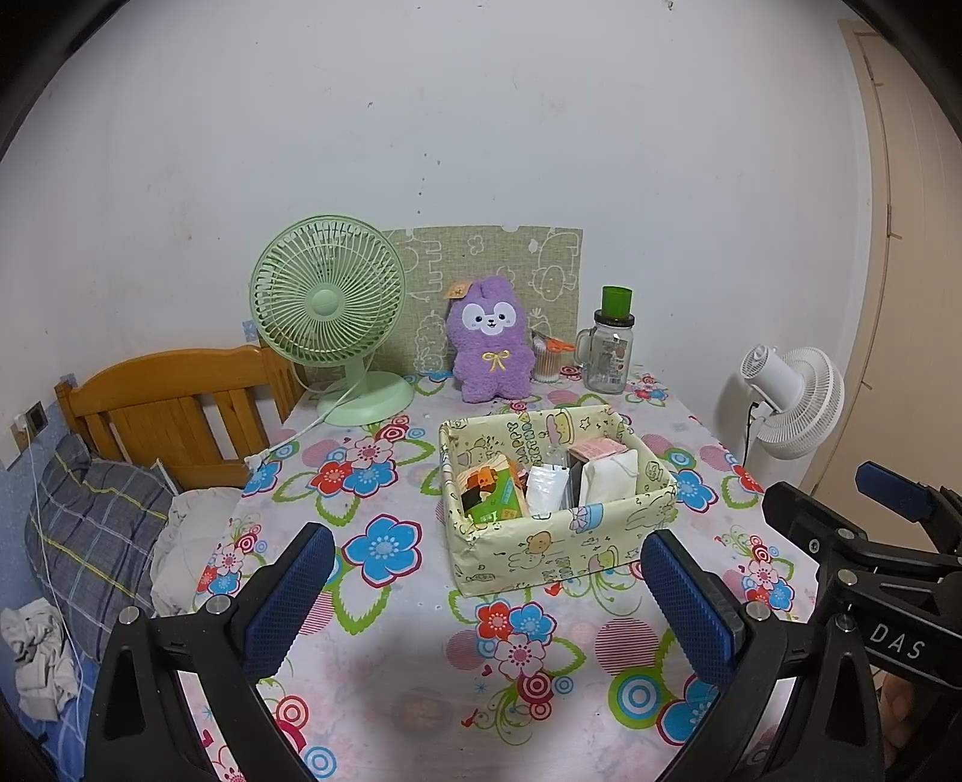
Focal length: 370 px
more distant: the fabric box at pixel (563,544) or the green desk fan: green desk fan
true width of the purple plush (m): 0.12
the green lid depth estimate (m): 0.56
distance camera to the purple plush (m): 0.60
